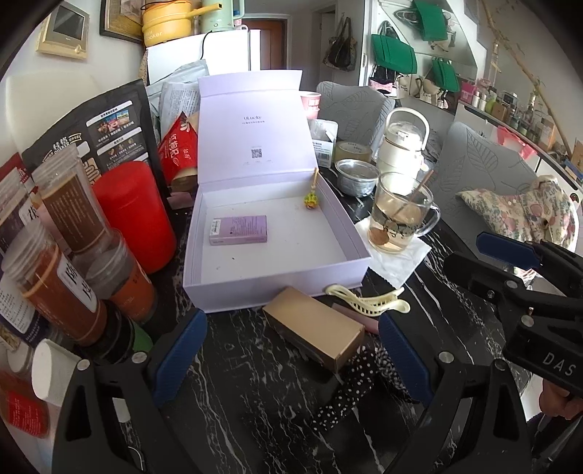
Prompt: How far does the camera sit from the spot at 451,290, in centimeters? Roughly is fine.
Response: Roughly 29 centimeters from the viewpoint.

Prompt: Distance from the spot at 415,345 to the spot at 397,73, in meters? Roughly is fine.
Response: I'd say 2.24 meters.

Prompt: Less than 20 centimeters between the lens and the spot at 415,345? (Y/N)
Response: Y

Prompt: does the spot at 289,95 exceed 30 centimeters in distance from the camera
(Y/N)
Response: Y

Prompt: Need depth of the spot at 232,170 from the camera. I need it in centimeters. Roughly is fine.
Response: It's about 38 centimeters away.

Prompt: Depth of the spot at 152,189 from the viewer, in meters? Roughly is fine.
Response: 0.25 meters or so.

